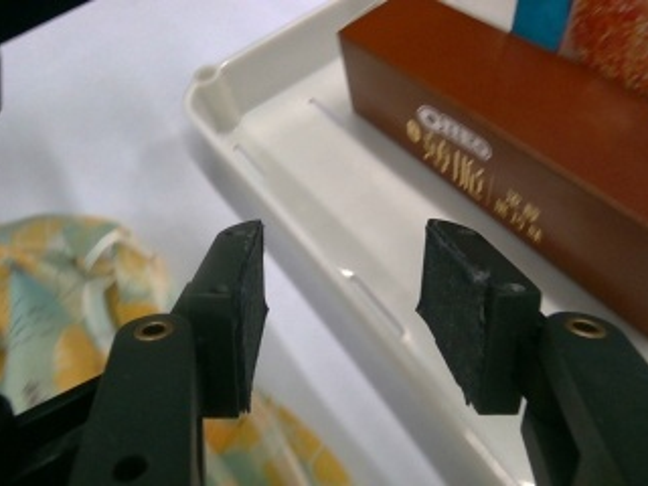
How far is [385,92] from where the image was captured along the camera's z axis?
0.700 ft

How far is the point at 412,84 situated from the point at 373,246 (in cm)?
7.4

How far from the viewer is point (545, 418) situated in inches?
2.71

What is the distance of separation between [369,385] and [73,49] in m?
0.365

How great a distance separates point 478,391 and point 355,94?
0.197 m

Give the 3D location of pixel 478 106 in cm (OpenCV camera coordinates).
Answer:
(6.0, -5.3, 17.2)

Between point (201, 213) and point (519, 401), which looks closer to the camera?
point (519, 401)

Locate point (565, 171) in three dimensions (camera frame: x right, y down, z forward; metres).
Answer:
(0.082, -0.024, 0.149)

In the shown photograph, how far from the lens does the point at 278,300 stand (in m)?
0.206

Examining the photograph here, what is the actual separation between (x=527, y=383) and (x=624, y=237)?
99mm

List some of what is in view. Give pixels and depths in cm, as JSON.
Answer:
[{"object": "brown Oreo box", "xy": [561, 193], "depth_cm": 15.5}]

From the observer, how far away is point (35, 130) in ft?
1.024

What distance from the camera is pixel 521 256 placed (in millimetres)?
194

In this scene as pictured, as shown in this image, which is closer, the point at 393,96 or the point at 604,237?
the point at 604,237

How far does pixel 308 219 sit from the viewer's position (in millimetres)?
225

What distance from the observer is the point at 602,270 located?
16.2 cm

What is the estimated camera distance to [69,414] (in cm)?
6.3

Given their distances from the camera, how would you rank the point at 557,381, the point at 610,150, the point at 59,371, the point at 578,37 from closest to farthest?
the point at 557,381
the point at 59,371
the point at 610,150
the point at 578,37
